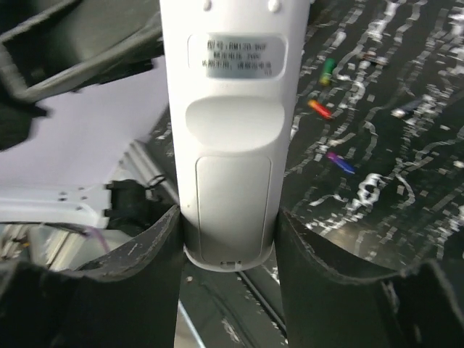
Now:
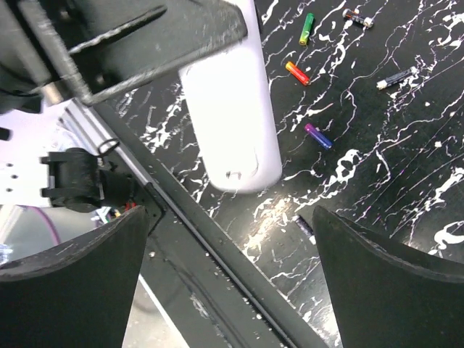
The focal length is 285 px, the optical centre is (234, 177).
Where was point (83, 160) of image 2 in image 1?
[136, 189]
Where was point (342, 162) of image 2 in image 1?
[365, 186]
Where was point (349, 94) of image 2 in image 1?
[369, 124]
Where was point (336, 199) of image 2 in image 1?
[360, 221]
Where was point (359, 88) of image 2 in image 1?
[378, 117]
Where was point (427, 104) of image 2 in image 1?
[443, 127]
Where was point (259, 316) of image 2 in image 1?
[287, 341]
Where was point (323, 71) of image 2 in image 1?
[345, 106]
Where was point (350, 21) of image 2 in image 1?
[366, 62]
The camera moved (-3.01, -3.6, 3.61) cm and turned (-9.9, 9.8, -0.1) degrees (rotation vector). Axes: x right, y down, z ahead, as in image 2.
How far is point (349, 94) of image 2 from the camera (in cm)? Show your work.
Match in image 1: (369, 124)
Lens distortion: small
With the camera's turn undone = (369, 124) rotated by (9.9, -9.8, 0.1) degrees = (318, 76)
Parallax in x = 318 - 349 = -31 px
Pixels from centre = 318 - 234 = 84 px
Depth = (focal length * move right - pixels from centre * move ahead) / parallax = (285 * (-3.01) - 84 * 3.61) / (-31) = (-857.85 - 303.24) / (-31) = -1161.09 / (-31) = 37.5 cm
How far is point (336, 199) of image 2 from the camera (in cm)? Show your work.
Match in image 1: (360, 221)
Lens distortion: small
With the camera's turn undone = (360, 221) rotated by (9.9, -9.8, 0.1) degrees = (304, 170)
Parallax in x = 304 - 336 = -32 px
Pixels from centre = 304 - 234 = 70 px
Depth = (focal length * move right - pixels from centre * move ahead) / parallax = (285 * (-3.01) - 70 * 3.61) / (-32) = (-857.85 - 252.7) / (-32) = -1110.55 / (-32) = 34.7 cm
